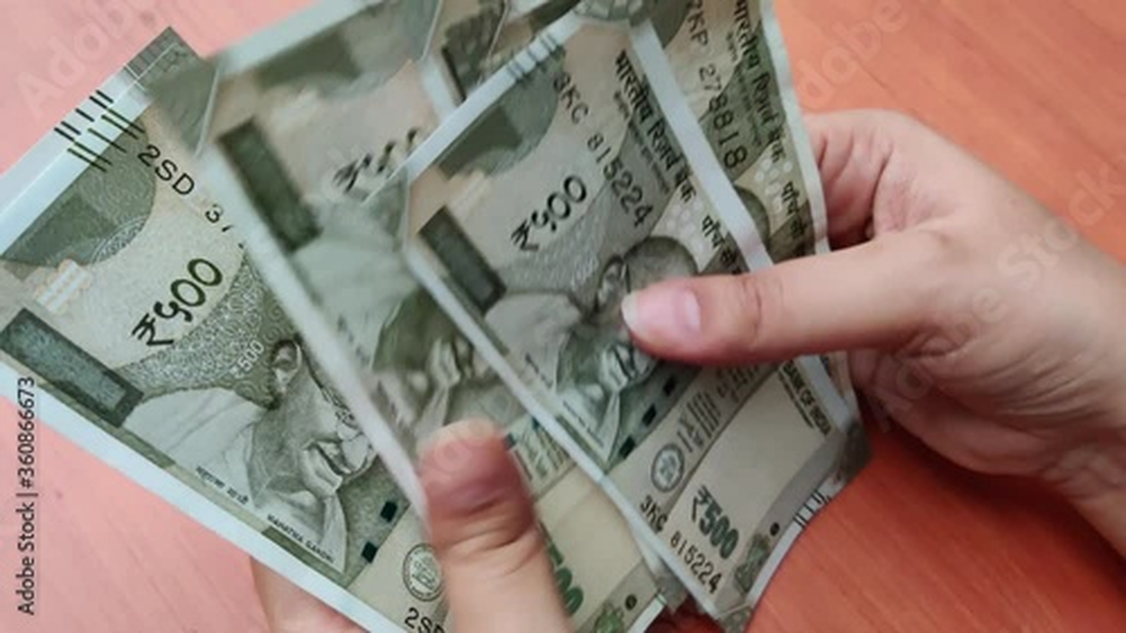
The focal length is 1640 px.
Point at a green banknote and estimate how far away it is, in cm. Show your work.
Position in the image: (566, 271)
Endpoints: (503, 73), (769, 577)
Size in pixels = √((769 - 503)² + (577 - 73)²) = 570 px
Real size ≈ 12.5 cm
Depth = focal length · real size / size in pixels = 1640 · 12.5 / 570 = 36.0 cm
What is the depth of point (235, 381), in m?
0.34
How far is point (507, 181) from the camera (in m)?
0.34
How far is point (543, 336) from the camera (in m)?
0.36
